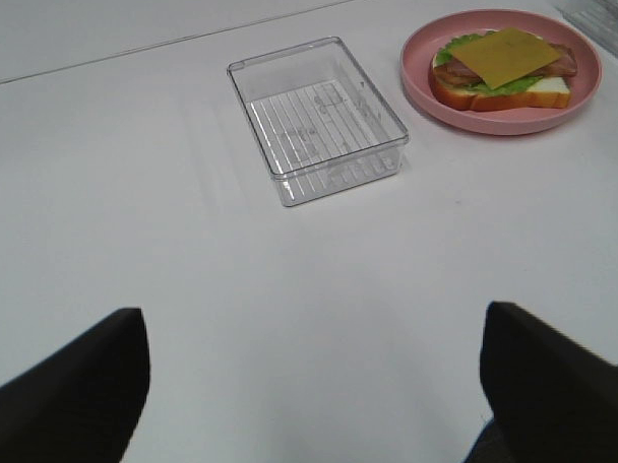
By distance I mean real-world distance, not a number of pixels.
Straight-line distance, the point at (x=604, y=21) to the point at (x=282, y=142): 0.41m.
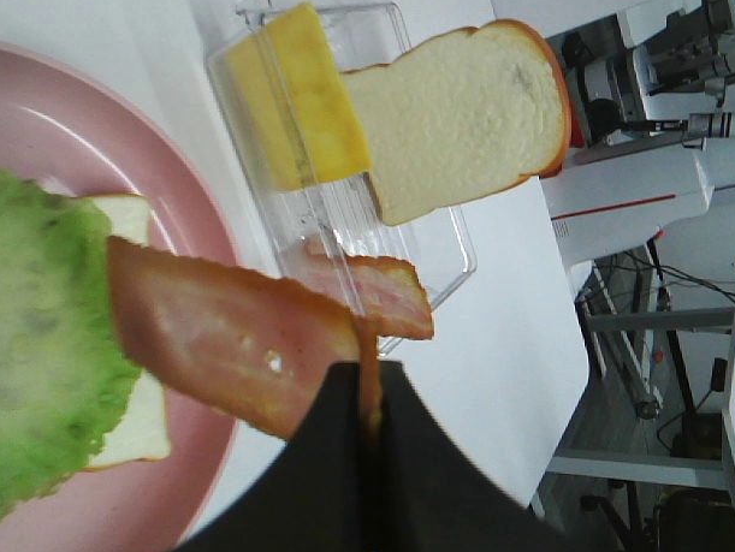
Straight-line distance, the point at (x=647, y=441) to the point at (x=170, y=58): 3.43m.
